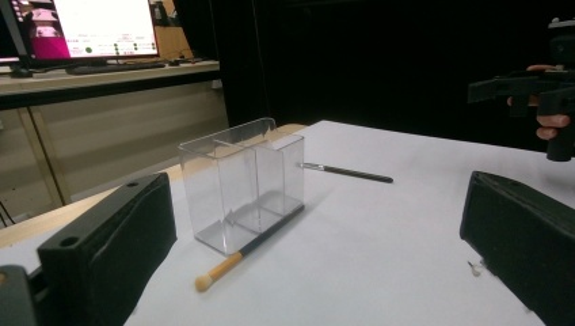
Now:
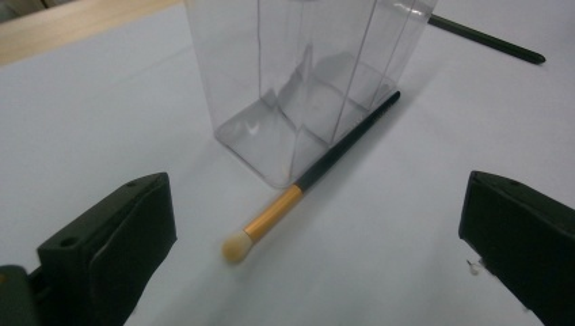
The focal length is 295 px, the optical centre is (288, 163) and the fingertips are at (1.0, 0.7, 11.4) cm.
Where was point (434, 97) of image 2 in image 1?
[326, 205]
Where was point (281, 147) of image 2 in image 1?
[232, 237]
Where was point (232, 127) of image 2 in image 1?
[205, 232]
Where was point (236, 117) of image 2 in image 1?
[208, 227]
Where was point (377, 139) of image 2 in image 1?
[290, 229]
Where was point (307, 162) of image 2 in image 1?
[245, 242]
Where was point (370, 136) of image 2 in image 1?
[286, 228]
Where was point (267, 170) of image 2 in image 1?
[224, 249]
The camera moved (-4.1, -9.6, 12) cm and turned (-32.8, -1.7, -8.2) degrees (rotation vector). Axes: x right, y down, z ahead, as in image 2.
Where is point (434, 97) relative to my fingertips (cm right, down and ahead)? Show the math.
Same point in image 1: (326, 205)
Lens distortion: small
Without the rotation = (326, 205) rotated by (32.8, 1.7, 8.2) degrees = (345, 34)
Shift in x = 345 - 434 = -89 px
Pixels from centre = 345 - 288 = 57 px
Depth = (focal length * move right - pixels from centre * move ahead) / shift = (295 * (-4.1) - 57 * 12) / (-89) = (-1209.5 - 684) / (-89) = -1893.5 / (-89) = 21.3 cm
Right of the camera = (x - centre x) * depth / focal length = (434 - 288) * 21.3 / 295 = 10.5 cm
Down from the camera = (y - centre y) * depth / focal length = (97 - 163) * 21.3 / 295 = -4.8 cm
Offset = (right, down, depth) - fingertips = (10.5, -4.8, 21.3) - (1.0, 0.7, 11.4) = (9.5, -5.5, 9.9) cm
Between the fingers? no
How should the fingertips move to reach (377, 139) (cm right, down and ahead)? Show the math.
Same point in image 1: (290, 229)
Lens distortion: small
Without the rotation = (290, 229) rotated by (32.8, 1.7, 8.2) degrees = (302, 55)
Shift in y = 55 - 139 = -84 px
Pixels from centre = 55 - 163 = -108 px
Depth = (focal length * move down - pixels from centre * move ahead) / shift = (295 * (-9.6) - (-108) * 12) / (-84) = (-2832 - (-1296)) / (-84) = -1536 / (-84) = 18.3 cm
Right of the camera = (x - centre x) * depth / focal length = (377 - 288) * 18.3 / 295 = 5.5 cm
Down from the camera = (y - centre y) * depth / focal length = (139 - 163) * 18.3 / 295 = -1.5 cm
Offset = (right, down, depth) - fingertips = (5.5, -1.5, 18.3) - (1.0, 0.7, 11.4) = (4.5, -2.2, 6.9) cm
Between the fingers? no
